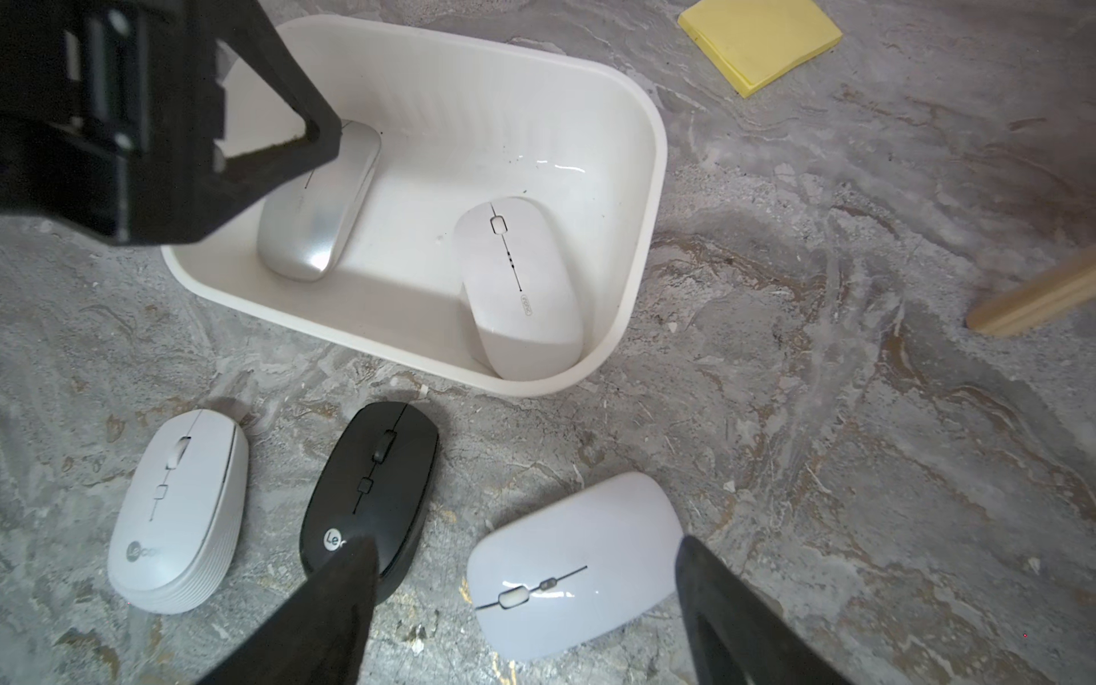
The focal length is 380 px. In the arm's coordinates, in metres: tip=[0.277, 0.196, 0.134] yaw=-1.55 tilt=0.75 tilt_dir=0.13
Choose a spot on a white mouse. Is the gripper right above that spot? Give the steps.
White mouse: pixel (579, 557)
Where the gripper would land: (549, 505)
Gap right in the picture ≈ 0.015 m
Gap up in the picture ≈ -0.022 m
Picture right, in the arm's axes = (cos(yaw), sin(yaw)) = (cos(-1.55), sin(-1.55)) = (0.021, -1.000)
Picture up, in the arm's axes = (-sin(yaw), cos(yaw)) = (1.000, 0.021)
Move = gap right × picture right + gap up × picture up = 0.015 × (0.021, -1.000) + (-0.022) × (1.000, 0.021) = (-0.022, -0.015) m
New position = tip + move = (0.277, 0.196) + (-0.022, -0.015) = (0.255, 0.181) m
Length of the move = √((-0.022)² + (-0.015)²) = 0.027 m
Lined up (within 0.02 m)? 0.027 ≥ 0.02, so no
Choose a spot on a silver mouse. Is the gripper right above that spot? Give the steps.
Silver mouse: pixel (321, 214)
Where the gripper would land: (549, 505)
Gap right in the picture ≈ -0.145 m
Gap up in the picture ≈ 0.159 m
Picture right, in the arm's axes = (cos(yaw), sin(yaw)) = (cos(-1.55), sin(-1.55)) = (0.021, -1.000)
Picture up, in the arm's axes = (-sin(yaw), cos(yaw)) = (1.000, 0.021)
Move = gap right × picture right + gap up × picture up = -0.145 × (0.021, -1.000) + 0.159 × (1.000, 0.021) = (0.156, 0.148) m
New position = tip + move = (0.277, 0.196) + (0.156, 0.148) = (0.433, 0.344) m
Length of the move = √(0.156² + 0.148²) = 0.215 m
Lined up (within 0.02 m)? 0.215 ≥ 0.02, so no
